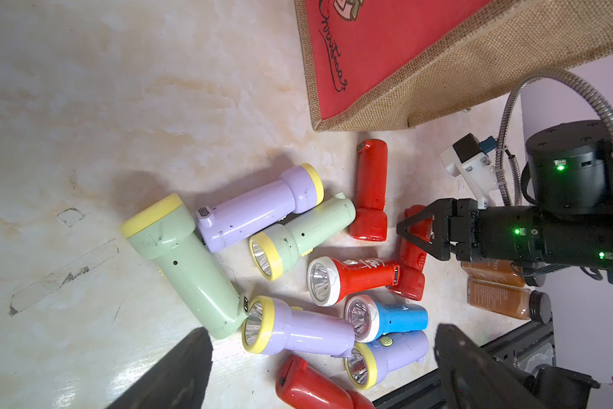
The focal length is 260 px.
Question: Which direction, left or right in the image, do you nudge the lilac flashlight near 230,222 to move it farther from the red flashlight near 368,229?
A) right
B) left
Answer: B

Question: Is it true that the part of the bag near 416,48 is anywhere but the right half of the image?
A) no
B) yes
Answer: A

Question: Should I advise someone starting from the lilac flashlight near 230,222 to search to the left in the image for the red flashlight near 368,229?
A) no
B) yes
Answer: A

